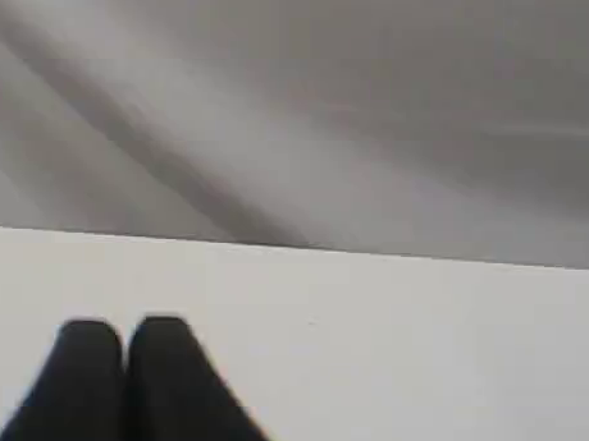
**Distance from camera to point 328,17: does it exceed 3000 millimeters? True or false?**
False.

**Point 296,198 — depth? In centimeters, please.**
Point 296,198 sits about 123.8 centimeters away.

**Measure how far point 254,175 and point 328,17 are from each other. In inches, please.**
Somewhere around 7.2 inches.

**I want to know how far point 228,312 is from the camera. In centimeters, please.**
It's roughly 63.6 centimeters from the lens.

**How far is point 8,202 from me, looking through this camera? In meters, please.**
Roughly 1.234 meters.

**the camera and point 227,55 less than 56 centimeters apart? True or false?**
False.

